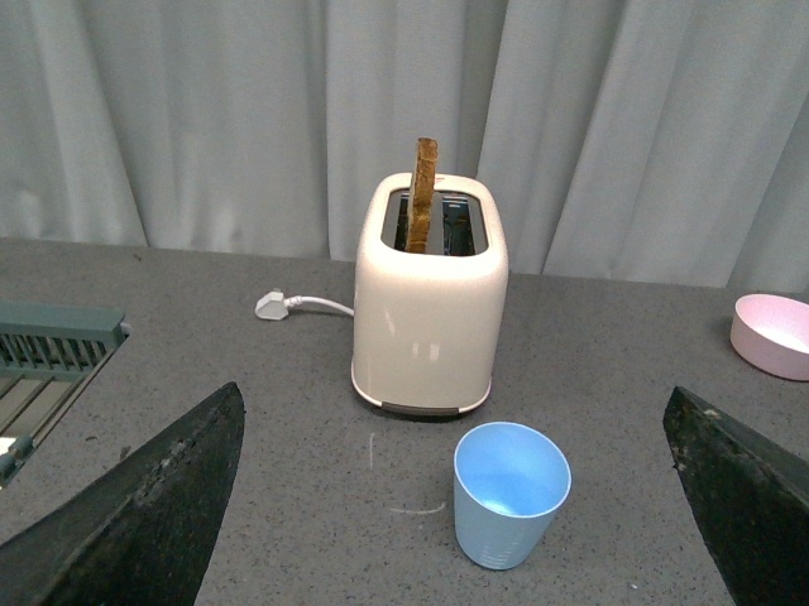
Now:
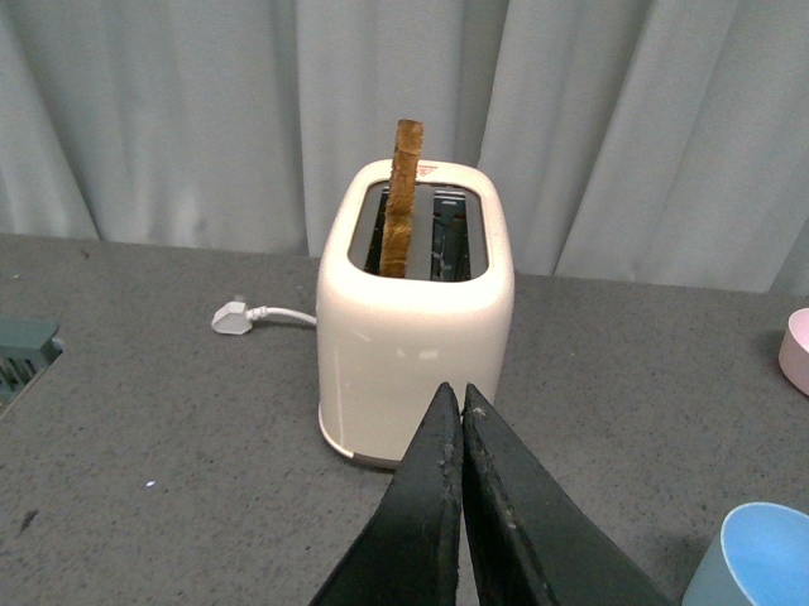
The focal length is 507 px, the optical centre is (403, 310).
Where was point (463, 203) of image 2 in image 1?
[466, 206]
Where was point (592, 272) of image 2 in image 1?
[574, 270]
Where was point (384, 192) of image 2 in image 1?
[403, 197]
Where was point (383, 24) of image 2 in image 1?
[398, 65]
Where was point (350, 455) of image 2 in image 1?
[379, 403]
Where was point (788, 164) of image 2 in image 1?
[731, 177]
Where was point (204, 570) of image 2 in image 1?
[268, 486]
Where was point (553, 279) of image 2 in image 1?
[541, 277]
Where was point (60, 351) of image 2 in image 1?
[126, 335]
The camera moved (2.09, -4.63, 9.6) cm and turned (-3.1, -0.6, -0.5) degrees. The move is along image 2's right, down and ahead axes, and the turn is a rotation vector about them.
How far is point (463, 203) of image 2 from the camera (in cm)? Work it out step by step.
Match in image 1: (466, 206)
Lens distortion: small
Without the rotation = (466, 206) rotated by (3.1, 0.6, 0.5) degrees = (473, 177)
Disparity in y = 177 − 203 = -26 px
Pixels from centre = 177 − 310 = -133 px
Depth = (focal length × move down − pixels from centre × move ahead) / disparity = (507 × (-4.63) − (-133) × 9.6) / (-26) = (-2347.41 − (-1276.8)) / (-26) = -1070.61 / (-26) = 41.2 cm
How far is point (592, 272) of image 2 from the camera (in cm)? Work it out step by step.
Match in image 1: (574, 270)
Lens distortion: small
Without the rotation = (574, 270) rotated by (3.1, 0.6, 0.5) degrees = (581, 244)
Disparity in y = 244 − 272 = -28 px
Pixels from centre = 244 − 310 = -66 px
Depth = (focal length × move down − pixels from centre × move ahead) / disparity = (507 × (-4.63) − (-66) × 9.6) / (-28) = (-2347.41 − (-633.6)) / (-28) = -1713.81 / (-28) = 61.2 cm
